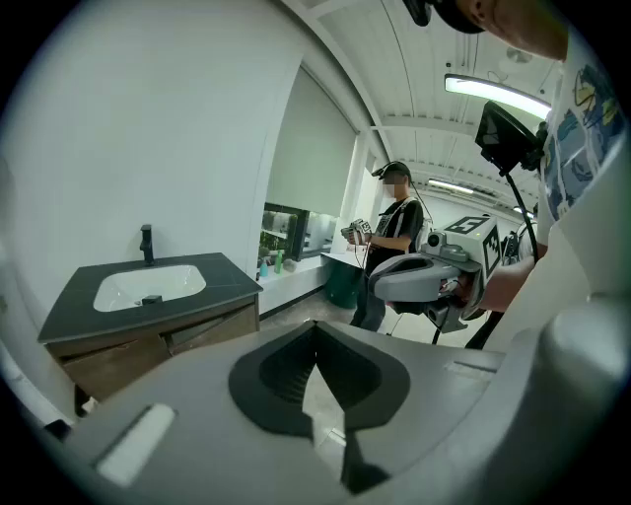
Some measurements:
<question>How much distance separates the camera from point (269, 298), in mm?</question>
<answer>1333 mm.</answer>
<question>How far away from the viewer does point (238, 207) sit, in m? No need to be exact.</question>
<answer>0.85 m.</answer>
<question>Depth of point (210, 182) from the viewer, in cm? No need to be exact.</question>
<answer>67 cm.</answer>
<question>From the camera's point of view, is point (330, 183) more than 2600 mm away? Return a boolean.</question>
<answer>False</answer>
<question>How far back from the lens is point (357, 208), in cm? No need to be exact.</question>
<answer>267 cm.</answer>
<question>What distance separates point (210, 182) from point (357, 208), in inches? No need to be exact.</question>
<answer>96 in.</answer>
